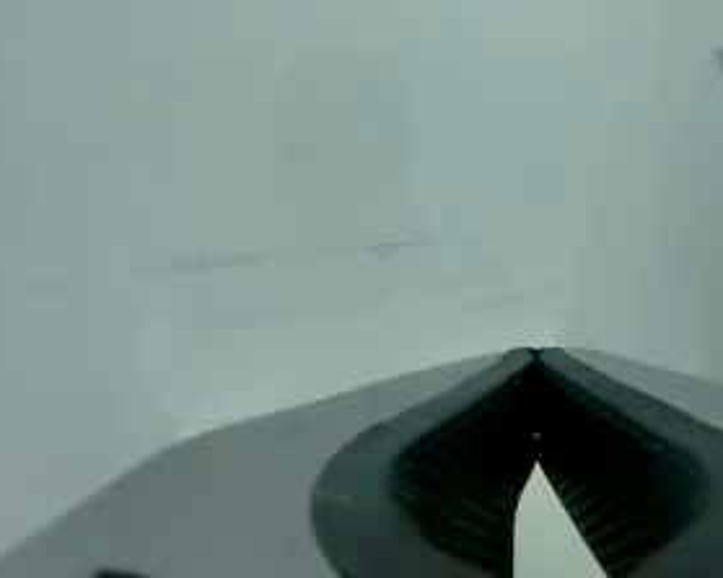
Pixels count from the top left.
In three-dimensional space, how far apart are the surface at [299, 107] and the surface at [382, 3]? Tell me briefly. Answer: ~26.6 cm
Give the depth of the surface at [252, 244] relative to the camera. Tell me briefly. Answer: Roughly 72.2 cm.
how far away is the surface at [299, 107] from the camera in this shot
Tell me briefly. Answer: Roughly 67.9 cm from the viewpoint.
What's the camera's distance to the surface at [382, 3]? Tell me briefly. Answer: Approximately 65.0 cm.
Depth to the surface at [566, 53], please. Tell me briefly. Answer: That's 73.7 cm.
